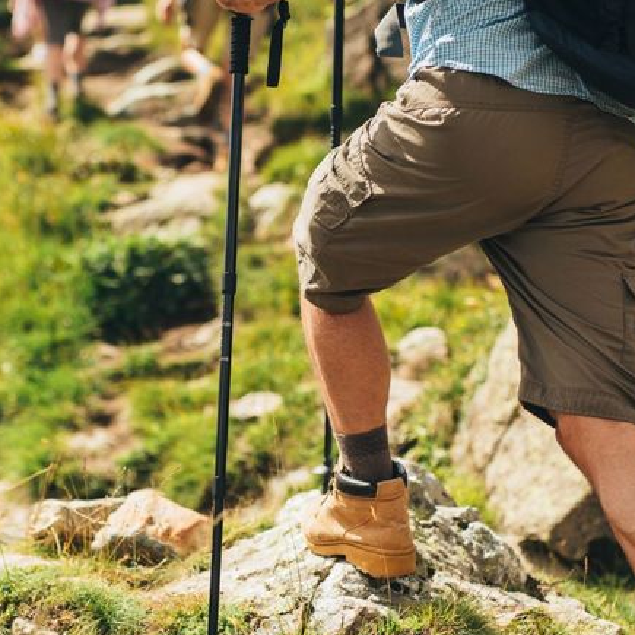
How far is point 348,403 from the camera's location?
3683 millimetres

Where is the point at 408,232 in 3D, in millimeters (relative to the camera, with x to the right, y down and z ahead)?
(241, -225, 3282)

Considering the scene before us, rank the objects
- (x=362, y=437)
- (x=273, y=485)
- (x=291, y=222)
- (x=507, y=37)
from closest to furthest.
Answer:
(x=507, y=37) < (x=362, y=437) < (x=273, y=485) < (x=291, y=222)

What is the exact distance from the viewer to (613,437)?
123 inches

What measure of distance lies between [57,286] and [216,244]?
1.28 metres

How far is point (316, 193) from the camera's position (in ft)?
11.1

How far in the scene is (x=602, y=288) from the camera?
10.6ft

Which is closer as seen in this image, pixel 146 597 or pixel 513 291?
pixel 513 291

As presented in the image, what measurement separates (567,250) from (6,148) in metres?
9.38

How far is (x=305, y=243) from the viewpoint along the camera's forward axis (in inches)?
136

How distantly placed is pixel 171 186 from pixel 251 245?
4.91 feet

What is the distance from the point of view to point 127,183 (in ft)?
37.7

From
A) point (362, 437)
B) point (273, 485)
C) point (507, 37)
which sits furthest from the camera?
point (273, 485)

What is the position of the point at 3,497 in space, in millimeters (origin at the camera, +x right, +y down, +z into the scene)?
(-1782, 1021, 7046)

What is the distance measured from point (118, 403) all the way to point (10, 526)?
262 cm

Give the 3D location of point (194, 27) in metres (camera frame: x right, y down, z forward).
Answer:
(-1.11, -2.64, 11.40)

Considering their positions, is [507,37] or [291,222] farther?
[291,222]

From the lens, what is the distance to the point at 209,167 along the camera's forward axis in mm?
11914

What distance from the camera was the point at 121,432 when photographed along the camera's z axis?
26.2 ft

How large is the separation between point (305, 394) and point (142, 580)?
327 cm

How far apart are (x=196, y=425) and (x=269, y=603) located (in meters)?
3.67

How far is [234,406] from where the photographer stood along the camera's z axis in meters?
7.86

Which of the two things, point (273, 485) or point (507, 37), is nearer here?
point (507, 37)
